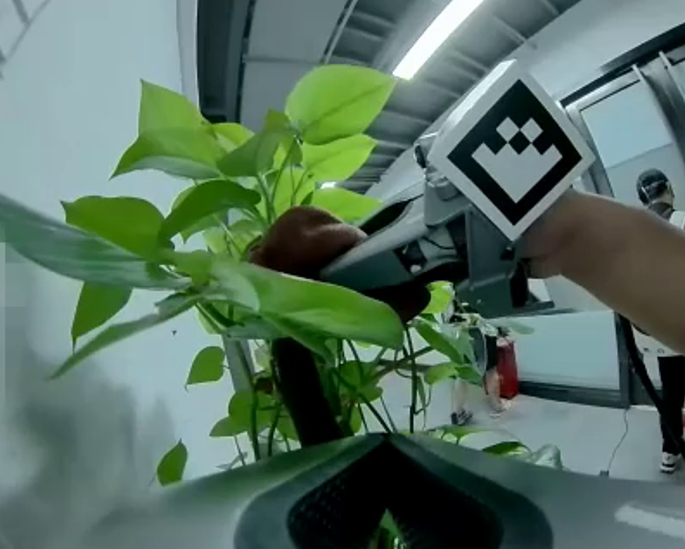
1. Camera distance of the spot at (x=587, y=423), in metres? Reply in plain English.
In this image, the depth of the spot at (x=587, y=423) is roughly 1.319 metres.
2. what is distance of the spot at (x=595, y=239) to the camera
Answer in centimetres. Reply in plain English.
The distance from the camera to the spot at (x=595, y=239) is 12.1 centimetres.
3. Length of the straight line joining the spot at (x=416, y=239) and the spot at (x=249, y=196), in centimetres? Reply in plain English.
The 3D distance between the spot at (x=416, y=239) and the spot at (x=249, y=196) comes to 17.2 centimetres.
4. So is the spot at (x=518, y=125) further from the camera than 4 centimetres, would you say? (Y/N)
Y
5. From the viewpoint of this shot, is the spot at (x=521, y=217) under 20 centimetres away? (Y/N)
Y
